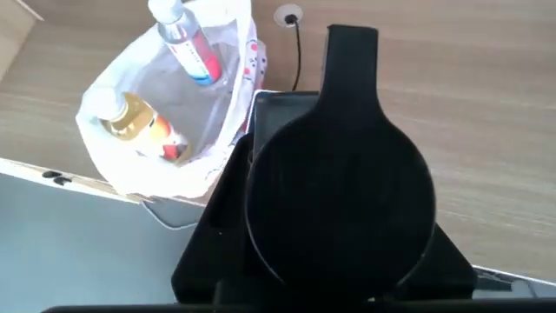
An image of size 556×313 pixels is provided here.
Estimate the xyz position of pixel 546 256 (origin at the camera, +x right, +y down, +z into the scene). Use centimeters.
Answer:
(37.4, 14.1, 38.6)

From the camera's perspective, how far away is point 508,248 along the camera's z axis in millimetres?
396

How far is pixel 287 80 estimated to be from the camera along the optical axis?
1.736 ft

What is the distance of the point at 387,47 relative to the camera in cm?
52.0

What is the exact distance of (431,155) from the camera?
0.45m

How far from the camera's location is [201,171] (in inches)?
16.96

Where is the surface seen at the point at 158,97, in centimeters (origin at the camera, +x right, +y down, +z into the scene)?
(-21.9, -10.5, 52.9)

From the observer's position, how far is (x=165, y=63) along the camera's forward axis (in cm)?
52.9

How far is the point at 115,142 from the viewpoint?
0.40 m

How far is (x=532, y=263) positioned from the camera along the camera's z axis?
0.39 m

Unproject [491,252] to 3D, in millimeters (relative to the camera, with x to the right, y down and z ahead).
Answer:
(306, 140, 397)

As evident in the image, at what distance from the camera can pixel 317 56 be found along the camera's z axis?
0.54 meters
